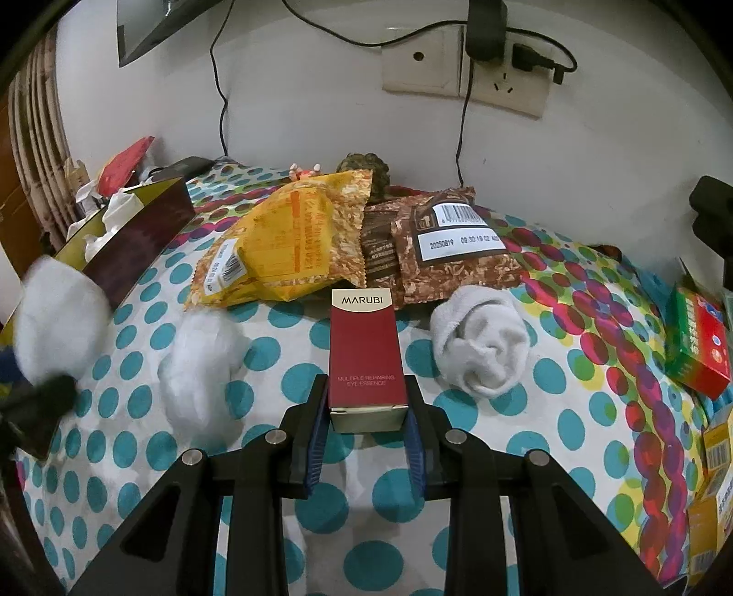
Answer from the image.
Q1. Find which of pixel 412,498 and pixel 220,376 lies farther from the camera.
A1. Pixel 220,376.

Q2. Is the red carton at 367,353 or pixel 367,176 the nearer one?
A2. The red carton at 367,353.

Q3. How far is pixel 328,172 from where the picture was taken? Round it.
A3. 0.35 metres.

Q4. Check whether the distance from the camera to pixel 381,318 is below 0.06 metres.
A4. No.

